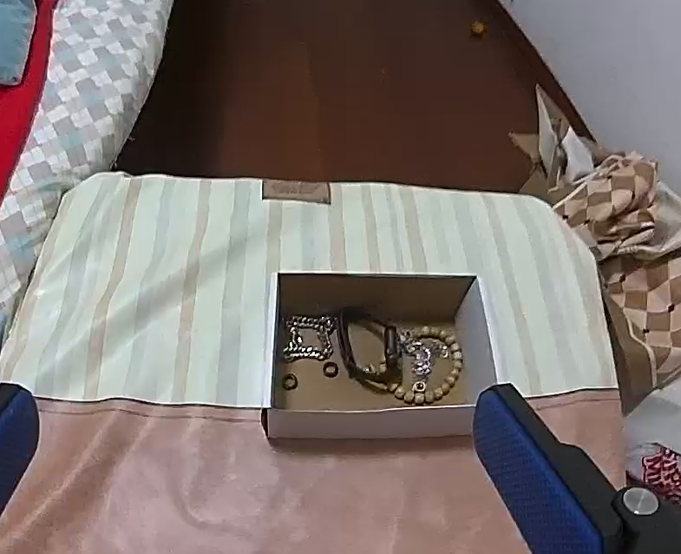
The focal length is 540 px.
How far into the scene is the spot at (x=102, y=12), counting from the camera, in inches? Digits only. 29.5
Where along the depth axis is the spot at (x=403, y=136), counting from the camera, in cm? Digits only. 136.0
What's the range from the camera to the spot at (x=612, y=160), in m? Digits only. 1.016
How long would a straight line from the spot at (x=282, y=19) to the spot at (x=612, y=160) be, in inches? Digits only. 47.5
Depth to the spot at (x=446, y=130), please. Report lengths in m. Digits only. 1.396
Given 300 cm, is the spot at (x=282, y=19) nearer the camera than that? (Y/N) Y
